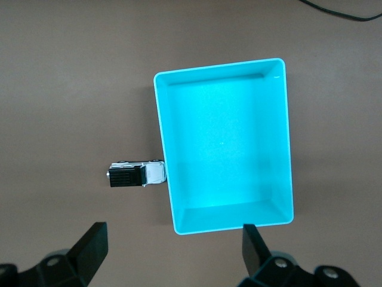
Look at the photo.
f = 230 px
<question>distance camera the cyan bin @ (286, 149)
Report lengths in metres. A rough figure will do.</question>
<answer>Approximately 0.39 metres.</answer>
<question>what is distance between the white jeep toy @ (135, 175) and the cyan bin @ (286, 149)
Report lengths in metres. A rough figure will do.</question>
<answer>Approximately 0.27 metres.</answer>
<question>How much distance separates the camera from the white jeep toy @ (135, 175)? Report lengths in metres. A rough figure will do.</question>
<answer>Approximately 0.43 metres.</answer>
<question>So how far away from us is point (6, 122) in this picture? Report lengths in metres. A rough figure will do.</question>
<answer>Approximately 0.49 metres.</answer>
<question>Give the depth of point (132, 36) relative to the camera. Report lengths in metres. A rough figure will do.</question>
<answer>Approximately 0.45 metres.</answer>
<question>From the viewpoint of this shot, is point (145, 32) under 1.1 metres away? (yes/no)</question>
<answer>Yes.</answer>
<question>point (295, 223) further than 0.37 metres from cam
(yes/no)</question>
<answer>Yes.</answer>
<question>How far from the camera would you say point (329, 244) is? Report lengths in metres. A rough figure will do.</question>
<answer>Approximately 0.52 metres.</answer>
